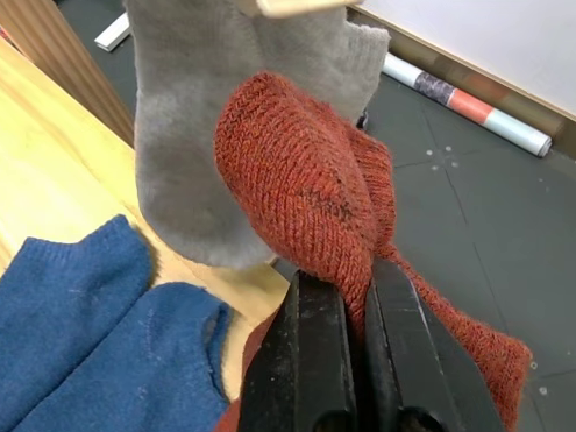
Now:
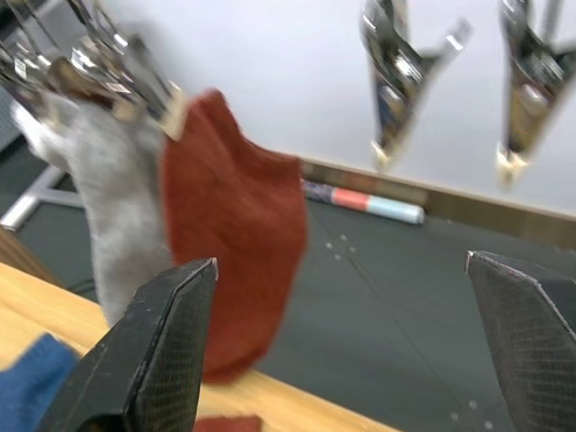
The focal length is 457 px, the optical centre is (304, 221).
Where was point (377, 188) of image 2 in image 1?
[504, 101]
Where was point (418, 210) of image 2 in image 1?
[545, 140]
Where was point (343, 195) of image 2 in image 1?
[463, 99]
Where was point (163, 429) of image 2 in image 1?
on the gripper
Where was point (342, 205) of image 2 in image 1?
[458, 111]
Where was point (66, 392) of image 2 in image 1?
on the gripper
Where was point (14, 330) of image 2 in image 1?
[87, 196]
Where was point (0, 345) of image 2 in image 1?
[70, 210]
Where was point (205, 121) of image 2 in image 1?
moved
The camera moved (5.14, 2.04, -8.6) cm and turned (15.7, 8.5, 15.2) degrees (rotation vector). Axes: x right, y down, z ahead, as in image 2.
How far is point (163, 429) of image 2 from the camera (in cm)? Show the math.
In image 1: it moves with the camera, so can't triangulate
Depth ≈ 6.8 cm
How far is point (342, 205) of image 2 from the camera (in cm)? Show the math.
In image 1: (458, 111)
Lens distortion: small
Without the rotation = (458, 111) rotated by (-15.7, -8.5, -15.2) degrees = (366, 213)
Parallax in x = 366 − 342 = 24 px
Pixels from centre = 366 − 304 = 62 px
Depth = (focal length × move right − pixels from centre × move ahead) / parallax = (457 × 5.14 − 62 × (-8.6)) / 24 = (2348.98 − (-533.2)) / 24 = 2882.18 / 24 = 120.1 cm
